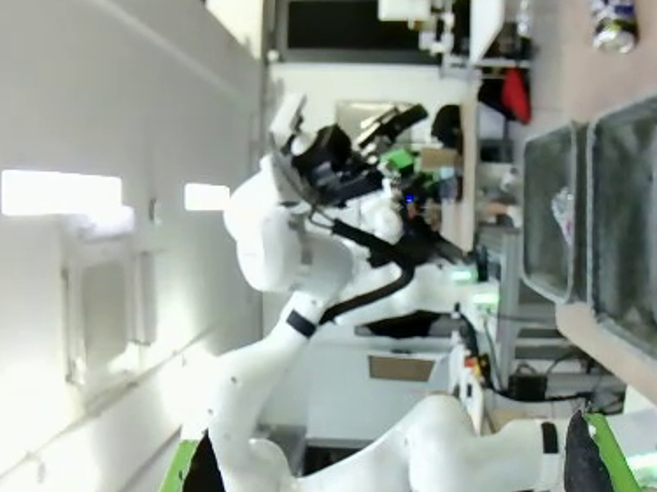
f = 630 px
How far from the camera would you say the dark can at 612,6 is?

0.69 metres

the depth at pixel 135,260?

3.43 metres

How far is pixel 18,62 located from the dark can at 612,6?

2.32 metres

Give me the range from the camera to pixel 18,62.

2.31 metres

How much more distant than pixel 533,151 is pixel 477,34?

1.17 metres

